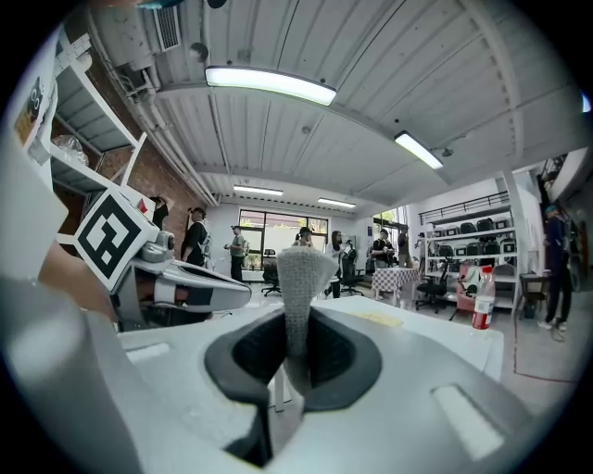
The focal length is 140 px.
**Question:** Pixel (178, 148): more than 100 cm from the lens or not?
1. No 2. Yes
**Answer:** 2. Yes

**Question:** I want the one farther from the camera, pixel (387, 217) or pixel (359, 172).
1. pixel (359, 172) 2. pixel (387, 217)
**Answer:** 2. pixel (387, 217)

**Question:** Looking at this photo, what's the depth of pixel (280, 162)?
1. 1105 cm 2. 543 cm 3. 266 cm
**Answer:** 3. 266 cm

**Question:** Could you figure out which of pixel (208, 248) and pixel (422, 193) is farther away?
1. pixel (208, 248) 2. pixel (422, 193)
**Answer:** 2. pixel (422, 193)

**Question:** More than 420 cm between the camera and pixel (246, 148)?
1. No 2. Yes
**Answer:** 1. No

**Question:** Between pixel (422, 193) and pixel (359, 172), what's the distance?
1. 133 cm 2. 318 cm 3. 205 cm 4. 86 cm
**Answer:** 3. 205 cm

